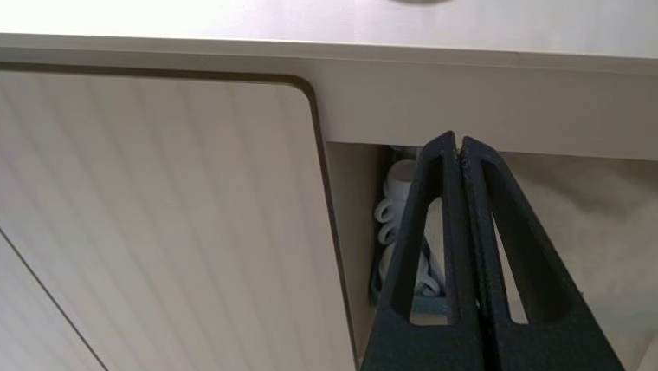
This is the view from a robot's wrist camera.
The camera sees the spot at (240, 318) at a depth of 756 mm.
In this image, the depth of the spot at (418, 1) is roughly 500 mm.
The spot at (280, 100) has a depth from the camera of 498 mm.
